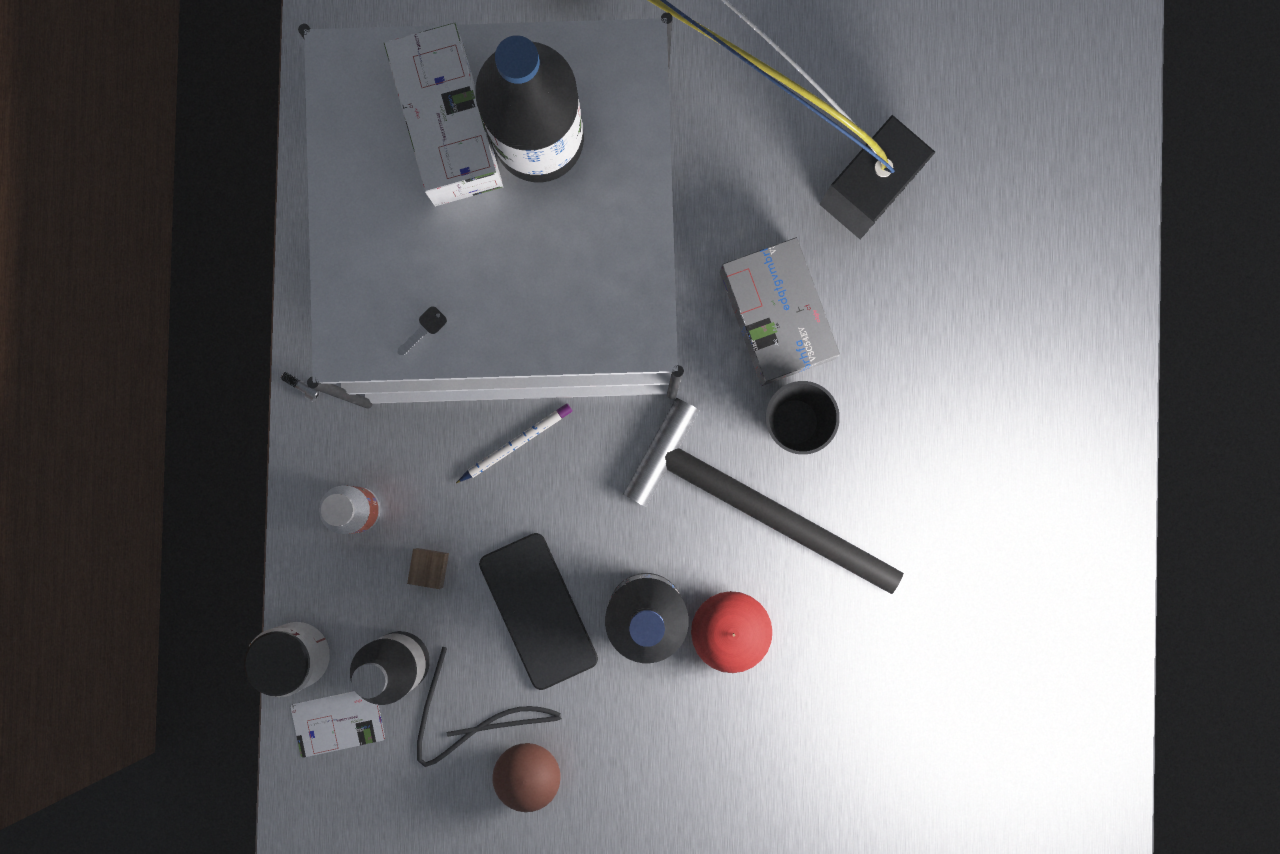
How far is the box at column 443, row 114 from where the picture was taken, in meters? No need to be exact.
about 1.6m
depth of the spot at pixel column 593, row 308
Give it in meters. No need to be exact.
about 1.7m
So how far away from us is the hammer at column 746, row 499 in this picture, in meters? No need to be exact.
about 2.0m
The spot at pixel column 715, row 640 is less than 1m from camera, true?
no
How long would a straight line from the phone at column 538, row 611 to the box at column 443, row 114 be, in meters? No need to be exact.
about 0.6m
